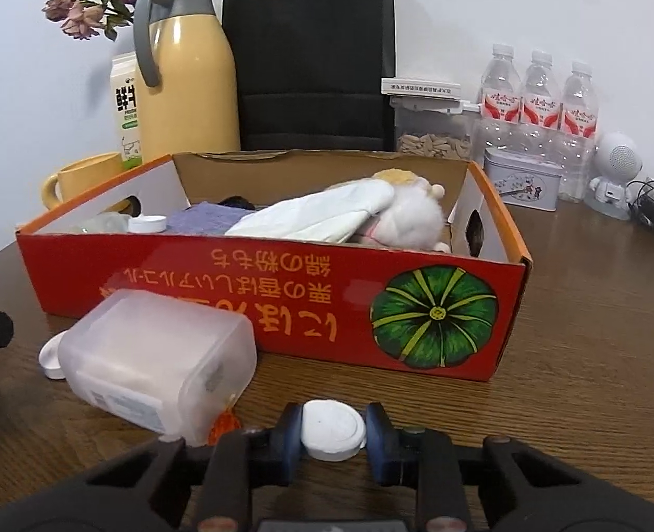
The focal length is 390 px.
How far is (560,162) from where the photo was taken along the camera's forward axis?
0.495 m

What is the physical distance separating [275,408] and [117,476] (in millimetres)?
110

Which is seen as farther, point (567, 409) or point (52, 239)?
point (52, 239)

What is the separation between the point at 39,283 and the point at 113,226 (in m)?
0.073

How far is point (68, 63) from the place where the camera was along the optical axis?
71.1 centimetres

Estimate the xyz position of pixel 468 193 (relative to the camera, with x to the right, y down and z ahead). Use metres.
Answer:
(0.124, -0.067, 0.326)

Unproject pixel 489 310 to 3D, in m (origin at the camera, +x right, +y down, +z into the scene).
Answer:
(0.073, 0.019, 0.164)

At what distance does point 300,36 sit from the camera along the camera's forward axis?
484 mm

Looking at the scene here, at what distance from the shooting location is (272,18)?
484 millimetres

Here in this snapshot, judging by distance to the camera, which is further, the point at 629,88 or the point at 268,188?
the point at 629,88

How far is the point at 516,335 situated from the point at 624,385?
0.262ft

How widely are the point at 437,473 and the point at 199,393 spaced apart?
0.107 metres

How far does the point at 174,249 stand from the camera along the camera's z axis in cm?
18.5

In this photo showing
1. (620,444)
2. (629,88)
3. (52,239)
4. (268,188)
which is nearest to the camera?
(620,444)

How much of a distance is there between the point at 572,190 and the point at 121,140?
2.344 feet

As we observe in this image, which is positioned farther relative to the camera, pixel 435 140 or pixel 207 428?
pixel 435 140

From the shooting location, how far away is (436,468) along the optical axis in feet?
0.234

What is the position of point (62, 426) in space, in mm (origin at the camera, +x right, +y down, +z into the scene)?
(-139, 77, 155)

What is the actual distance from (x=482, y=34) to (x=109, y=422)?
2.156 feet

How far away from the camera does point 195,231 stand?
0.285 metres

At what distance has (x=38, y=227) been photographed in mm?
238

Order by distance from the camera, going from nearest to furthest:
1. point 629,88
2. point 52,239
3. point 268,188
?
point 52,239 < point 268,188 < point 629,88

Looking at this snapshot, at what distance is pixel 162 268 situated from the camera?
0.635 feet
